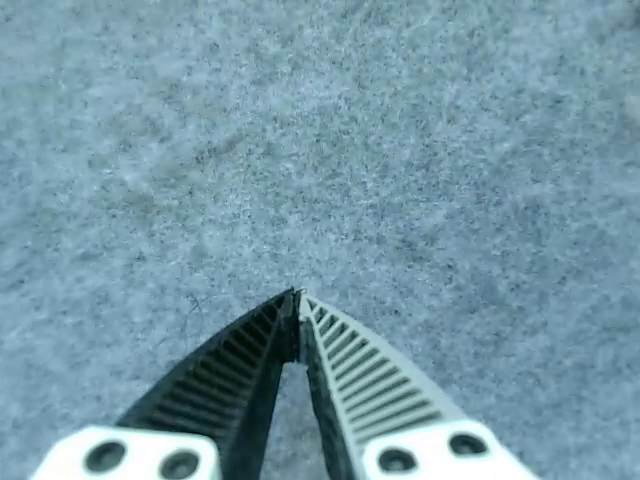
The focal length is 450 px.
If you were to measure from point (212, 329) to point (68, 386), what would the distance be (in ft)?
0.156

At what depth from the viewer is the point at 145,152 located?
14.7 centimetres

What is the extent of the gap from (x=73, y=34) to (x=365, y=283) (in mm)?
128

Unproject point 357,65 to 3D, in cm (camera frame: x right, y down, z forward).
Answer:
(1.2, -5.6, 14.7)

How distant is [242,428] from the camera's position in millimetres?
84

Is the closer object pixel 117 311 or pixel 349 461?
pixel 349 461

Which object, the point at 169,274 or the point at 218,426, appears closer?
the point at 218,426

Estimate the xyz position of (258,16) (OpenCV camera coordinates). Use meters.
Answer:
(-0.021, -0.074, 0.150)

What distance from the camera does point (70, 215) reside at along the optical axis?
0.146m

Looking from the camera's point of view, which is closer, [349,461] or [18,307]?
[349,461]

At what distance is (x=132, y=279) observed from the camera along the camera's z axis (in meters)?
0.143

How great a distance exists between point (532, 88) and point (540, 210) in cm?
3.9

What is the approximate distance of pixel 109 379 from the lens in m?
0.139

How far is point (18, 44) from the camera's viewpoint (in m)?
0.153

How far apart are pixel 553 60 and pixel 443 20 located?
1.45 inches

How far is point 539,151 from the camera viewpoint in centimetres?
14.1

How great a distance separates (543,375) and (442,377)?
2.9 centimetres

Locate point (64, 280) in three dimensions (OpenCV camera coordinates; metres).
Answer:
(-0.081, 0.013, 0.144)

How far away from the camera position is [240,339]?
10.6cm

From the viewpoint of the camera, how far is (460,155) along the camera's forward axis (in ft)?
0.466

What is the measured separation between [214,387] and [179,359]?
0.054 meters
